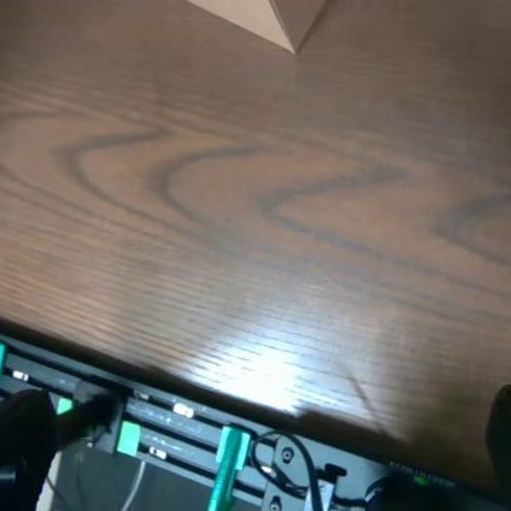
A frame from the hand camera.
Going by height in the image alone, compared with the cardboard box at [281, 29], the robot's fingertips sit lower.
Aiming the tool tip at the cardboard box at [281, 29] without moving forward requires 0.9 cm to the right and 8.2 cm up.
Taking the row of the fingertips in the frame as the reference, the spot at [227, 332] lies above it.
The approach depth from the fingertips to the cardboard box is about 31.4 cm.
